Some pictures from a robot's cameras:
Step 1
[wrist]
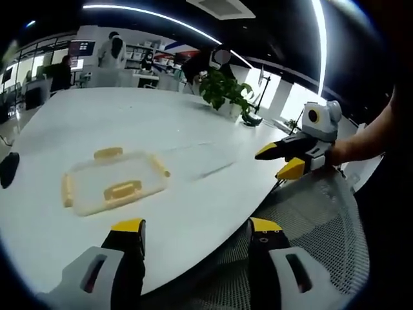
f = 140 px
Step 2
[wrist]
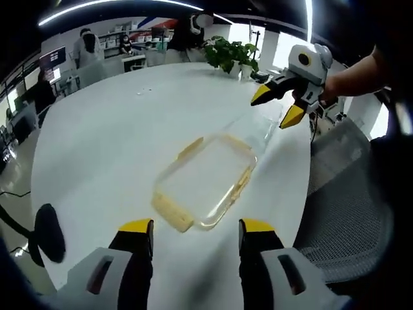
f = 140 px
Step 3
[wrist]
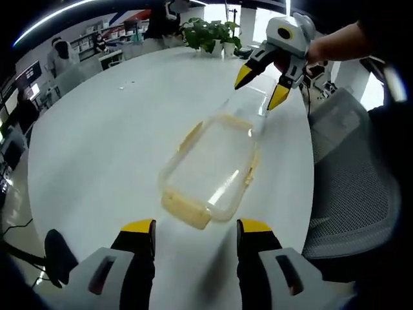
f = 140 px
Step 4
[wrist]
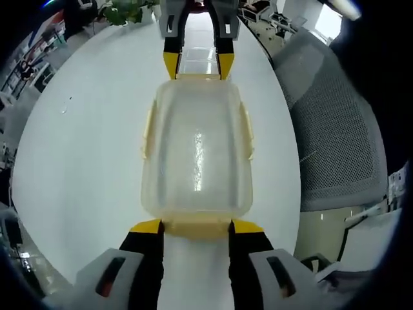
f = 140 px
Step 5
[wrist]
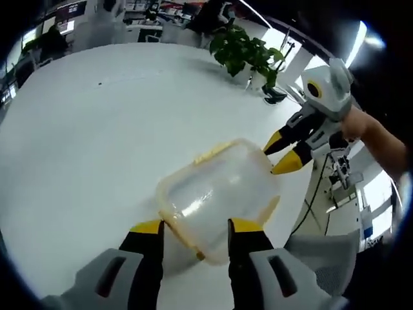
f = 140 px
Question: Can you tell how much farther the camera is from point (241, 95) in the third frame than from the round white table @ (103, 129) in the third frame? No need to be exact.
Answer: 103 mm

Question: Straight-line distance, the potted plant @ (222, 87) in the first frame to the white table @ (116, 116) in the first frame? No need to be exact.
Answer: 634 mm

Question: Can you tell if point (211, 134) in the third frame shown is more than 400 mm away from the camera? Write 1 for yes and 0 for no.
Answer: 0

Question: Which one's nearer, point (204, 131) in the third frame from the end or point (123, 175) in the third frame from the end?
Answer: point (123, 175) in the third frame from the end

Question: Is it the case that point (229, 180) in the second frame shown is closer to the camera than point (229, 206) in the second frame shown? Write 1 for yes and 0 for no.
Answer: 0

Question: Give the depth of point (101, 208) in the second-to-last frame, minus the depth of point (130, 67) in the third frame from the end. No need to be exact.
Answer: -410 mm

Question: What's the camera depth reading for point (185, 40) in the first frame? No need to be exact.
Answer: 4104 mm

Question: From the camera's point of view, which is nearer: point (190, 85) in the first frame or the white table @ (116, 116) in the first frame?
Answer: the white table @ (116, 116) in the first frame

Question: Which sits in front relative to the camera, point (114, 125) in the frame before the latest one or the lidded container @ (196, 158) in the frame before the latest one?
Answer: the lidded container @ (196, 158) in the frame before the latest one

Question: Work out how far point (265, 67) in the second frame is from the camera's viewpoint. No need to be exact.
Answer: 4350 mm

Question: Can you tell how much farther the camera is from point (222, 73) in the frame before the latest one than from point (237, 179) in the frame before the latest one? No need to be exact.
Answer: 32 mm

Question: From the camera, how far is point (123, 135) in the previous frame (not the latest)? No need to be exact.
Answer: 204 mm

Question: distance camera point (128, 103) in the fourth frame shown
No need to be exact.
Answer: 227 mm

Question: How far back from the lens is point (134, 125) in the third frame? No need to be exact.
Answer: 253 mm

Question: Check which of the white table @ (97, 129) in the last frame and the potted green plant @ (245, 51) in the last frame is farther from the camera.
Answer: the potted green plant

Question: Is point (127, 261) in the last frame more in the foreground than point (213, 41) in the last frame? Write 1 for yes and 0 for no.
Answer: 1

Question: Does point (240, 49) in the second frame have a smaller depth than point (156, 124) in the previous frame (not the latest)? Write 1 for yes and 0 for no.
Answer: 0

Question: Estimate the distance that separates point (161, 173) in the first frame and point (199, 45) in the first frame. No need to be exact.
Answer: 6162 mm

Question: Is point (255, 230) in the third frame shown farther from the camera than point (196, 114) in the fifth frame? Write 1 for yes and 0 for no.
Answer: 0

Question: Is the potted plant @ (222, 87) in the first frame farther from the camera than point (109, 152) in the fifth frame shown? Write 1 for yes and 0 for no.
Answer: 1

